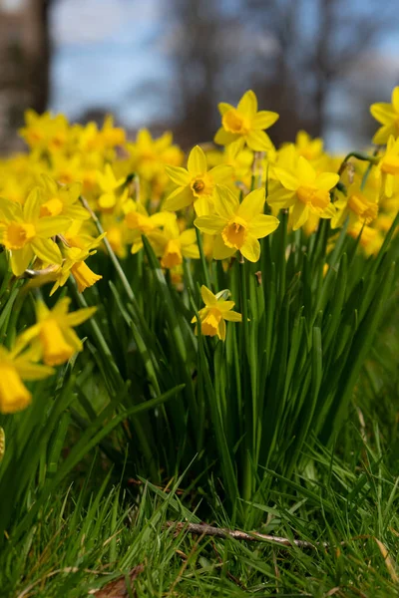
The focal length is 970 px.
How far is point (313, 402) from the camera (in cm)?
76.9
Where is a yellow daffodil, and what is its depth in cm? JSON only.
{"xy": [237, 224], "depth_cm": 72.5}
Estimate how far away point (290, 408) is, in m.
0.778
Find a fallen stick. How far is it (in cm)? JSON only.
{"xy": [240, 535], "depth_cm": 75.2}
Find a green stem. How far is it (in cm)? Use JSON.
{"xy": [246, 385], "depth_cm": 76.1}
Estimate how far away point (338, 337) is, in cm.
79.3
